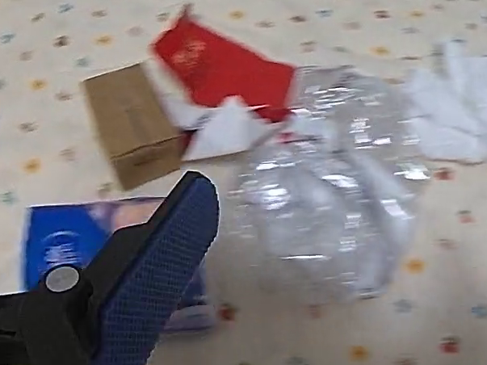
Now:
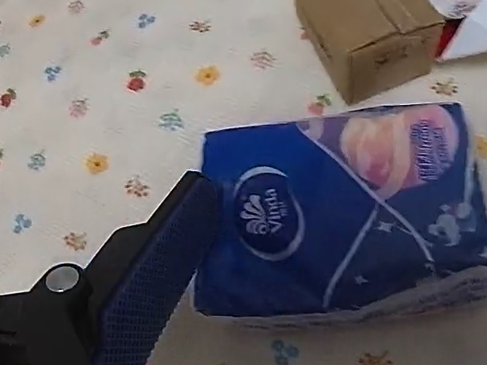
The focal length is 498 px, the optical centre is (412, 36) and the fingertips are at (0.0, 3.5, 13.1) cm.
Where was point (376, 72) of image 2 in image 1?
[137, 170]
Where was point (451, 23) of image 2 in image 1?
[190, 133]
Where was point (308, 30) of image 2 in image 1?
[98, 133]
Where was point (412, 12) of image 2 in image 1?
[156, 130]
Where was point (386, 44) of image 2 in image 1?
[138, 153]
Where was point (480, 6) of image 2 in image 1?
[207, 124]
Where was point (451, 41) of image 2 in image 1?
[189, 148]
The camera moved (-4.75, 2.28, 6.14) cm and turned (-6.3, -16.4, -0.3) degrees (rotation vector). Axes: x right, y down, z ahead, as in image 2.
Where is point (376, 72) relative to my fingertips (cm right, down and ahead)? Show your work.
Same point in image 1: (137, 170)
Lens distortion: too large to triangulate
Depth ≈ 14.7 cm
Right of the camera = (x - centre x) × depth / focal length = (376 - 412) × 14.7 / 498 = -1.1 cm
Down from the camera = (y - centre y) × depth / focal length = (72 - 36) × 14.7 / 498 = 1.1 cm
From the fingertips = (right, down, depth) - fingertips = (-1.1, 1.1, 14.7) - (0.0, 3.5, 13.1) = (-1.1, -2.4, 1.6) cm
Between the fingers? no
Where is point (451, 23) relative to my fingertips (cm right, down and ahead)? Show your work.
Same point in image 1: (190, 133)
Lens distortion: too large to triangulate
Depth ≈ 16.1 cm
Right of the camera = (x - centre x) × depth / focal length = (451 - 412) × 16.1 / 498 = 1.3 cm
Down from the camera = (y - centre y) × depth / focal length = (23 - 36) × 16.1 / 498 = -0.4 cm
From the fingertips = (right, down, depth) - fingertips = (1.3, -0.4, 16.1) - (0.0, 3.5, 13.1) = (1.3, -3.9, 3.0) cm
Between the fingers? no
